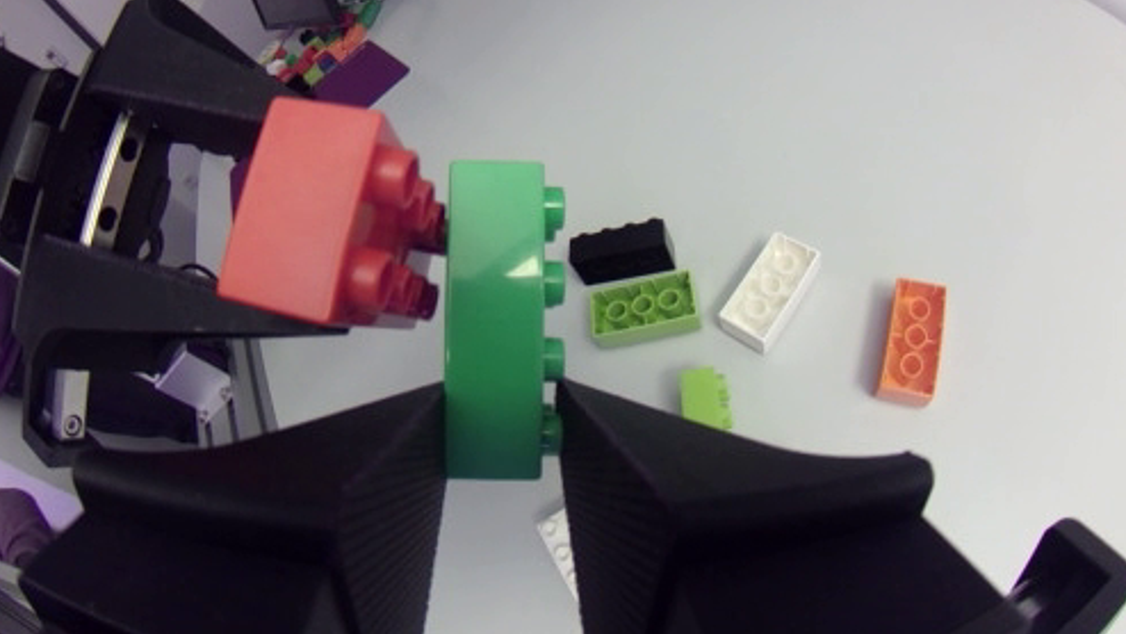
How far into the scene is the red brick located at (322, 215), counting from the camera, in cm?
6.8 cm
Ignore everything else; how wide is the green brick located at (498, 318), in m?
0.022 m
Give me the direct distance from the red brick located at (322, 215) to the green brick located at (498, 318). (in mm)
58 mm
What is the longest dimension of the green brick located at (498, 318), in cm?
7.5 cm
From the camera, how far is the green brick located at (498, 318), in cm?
11.8 cm
